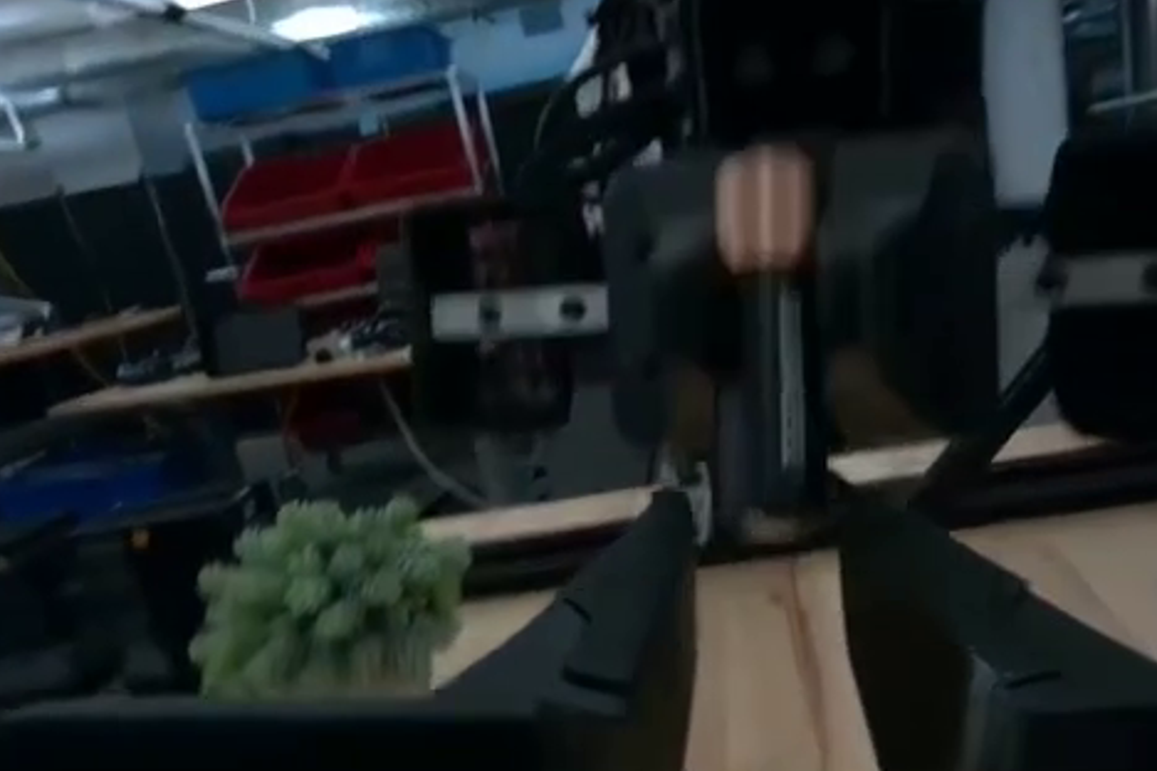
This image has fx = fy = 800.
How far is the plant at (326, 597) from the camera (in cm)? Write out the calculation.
True span ≈ 13.8 cm
Opposite edges: (207, 601), (461, 594)
Apparent span = √((461 - 207)² + (601 - 594)²) = 254 px
Depth = focal length × true span / apparent span = 800 × 13.8 / 254 = 43.5 cm
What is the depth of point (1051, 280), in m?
0.167
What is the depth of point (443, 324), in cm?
19.3
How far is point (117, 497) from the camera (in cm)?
268.3
